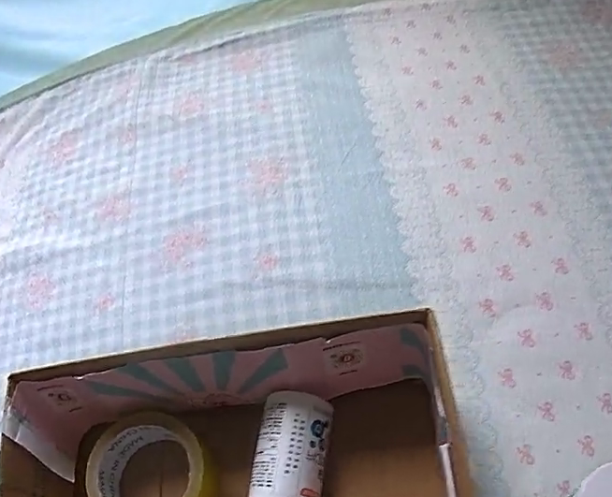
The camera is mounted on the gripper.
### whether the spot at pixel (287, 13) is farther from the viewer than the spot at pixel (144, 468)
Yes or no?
yes

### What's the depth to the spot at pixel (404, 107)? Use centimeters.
In camera coordinates, the spot at pixel (404, 107) has a depth of 57.9 cm.

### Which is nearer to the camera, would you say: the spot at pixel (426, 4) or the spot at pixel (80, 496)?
Looking at the spot at pixel (426, 4) and the spot at pixel (80, 496), the camera sits closer to the spot at pixel (80, 496).

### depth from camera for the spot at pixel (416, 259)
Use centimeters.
In this image, the depth of the spot at pixel (416, 259) is roughly 47.4 cm.

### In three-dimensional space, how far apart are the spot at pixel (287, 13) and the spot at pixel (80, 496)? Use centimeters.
The 3D distance between the spot at pixel (287, 13) and the spot at pixel (80, 496) comes to 61.6 cm.

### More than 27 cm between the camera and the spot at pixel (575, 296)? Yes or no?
yes

